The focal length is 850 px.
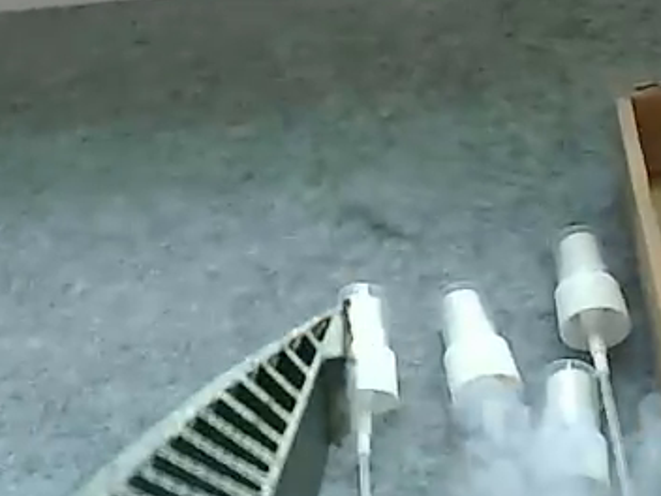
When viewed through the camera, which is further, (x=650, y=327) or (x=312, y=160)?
(x=312, y=160)

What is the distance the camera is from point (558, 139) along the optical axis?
13.82 inches

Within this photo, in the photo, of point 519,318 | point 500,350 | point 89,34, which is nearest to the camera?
point 500,350

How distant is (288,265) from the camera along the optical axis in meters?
0.34

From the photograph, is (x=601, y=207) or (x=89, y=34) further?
(x=89, y=34)

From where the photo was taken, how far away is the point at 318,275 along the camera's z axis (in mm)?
331

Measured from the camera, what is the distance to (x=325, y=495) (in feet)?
0.89

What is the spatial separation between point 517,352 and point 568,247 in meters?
0.04

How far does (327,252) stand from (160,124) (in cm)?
12.8

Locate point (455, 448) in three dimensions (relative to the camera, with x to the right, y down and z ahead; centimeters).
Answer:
(4.0, 6.3, 27.1)

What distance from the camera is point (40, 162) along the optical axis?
0.41m

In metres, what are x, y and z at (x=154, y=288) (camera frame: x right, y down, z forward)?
(-0.070, 0.016, 0.345)

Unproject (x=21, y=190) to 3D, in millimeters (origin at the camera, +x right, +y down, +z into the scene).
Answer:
(-144, -27, 403)

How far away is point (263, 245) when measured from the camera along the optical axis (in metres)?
0.35

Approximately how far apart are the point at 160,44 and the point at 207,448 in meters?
0.39

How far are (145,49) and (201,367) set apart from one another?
0.712 ft

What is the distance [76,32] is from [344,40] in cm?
16.4

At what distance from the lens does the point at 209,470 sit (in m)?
0.10

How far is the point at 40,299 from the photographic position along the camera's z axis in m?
0.35

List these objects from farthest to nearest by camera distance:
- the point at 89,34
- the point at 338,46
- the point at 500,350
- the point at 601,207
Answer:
the point at 89,34
the point at 338,46
the point at 601,207
the point at 500,350

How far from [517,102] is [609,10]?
0.08m

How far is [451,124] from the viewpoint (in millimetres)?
371

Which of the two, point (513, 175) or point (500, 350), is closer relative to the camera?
point (500, 350)
